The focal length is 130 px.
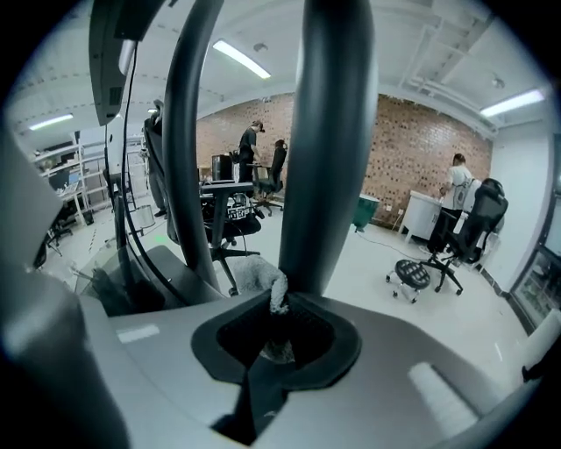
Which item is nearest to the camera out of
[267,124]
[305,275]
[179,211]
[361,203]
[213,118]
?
[305,275]

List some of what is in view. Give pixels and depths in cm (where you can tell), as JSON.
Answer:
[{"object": "grey-white cloth", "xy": [273, 296], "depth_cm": 9.7}, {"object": "brick wall", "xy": [422, 148]}]

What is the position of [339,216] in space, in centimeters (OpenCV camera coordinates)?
(3.1, -0.5, 6.7)

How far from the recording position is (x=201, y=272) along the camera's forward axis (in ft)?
0.743

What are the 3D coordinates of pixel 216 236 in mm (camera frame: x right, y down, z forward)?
(-339, 55, 653)

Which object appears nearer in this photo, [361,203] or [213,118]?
[361,203]

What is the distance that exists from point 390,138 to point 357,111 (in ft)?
9.521

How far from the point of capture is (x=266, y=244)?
154.2 centimetres

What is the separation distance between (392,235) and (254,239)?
7.585 ft

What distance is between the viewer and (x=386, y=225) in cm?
222.1

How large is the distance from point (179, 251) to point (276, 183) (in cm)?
165.7

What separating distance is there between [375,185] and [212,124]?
4597 mm

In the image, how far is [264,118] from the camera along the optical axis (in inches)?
98.96

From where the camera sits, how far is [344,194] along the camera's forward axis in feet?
0.201

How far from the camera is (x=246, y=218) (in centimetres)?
77.2

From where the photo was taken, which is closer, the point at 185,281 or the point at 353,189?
the point at 353,189

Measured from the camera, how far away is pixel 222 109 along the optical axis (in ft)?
9.292

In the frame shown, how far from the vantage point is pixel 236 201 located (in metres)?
0.754
